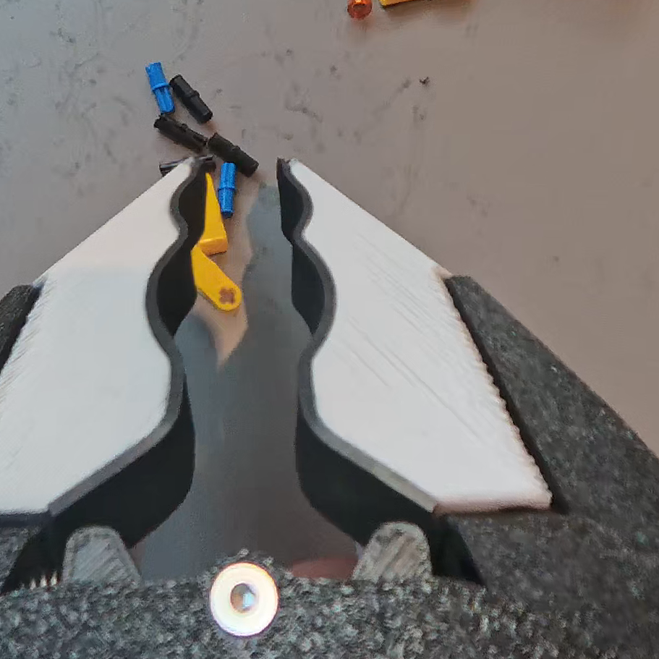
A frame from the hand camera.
### For this image, is the point at 86,218 less than 26 centimeters away from the camera?
yes

### Depth check: which is nearer the camera, the point at 537,237 or the point at 48,375?
the point at 48,375

### is the camera less than 8 centimeters away from the matt grey table at pixel 607,208
no

### How far away does the point at 634,353 sit from the point where this was shot? A rough figure will do.
19 centimeters

### the depth at the point at 498,164? A rough figure will do.
18 centimeters

### Straight-line distance, the point at 92,59 to the point at 504,260? A rough figure will do.
14 centimeters

### Estimate the distance from the camera to the point at 504,260. A rough figure will do.
18 centimeters

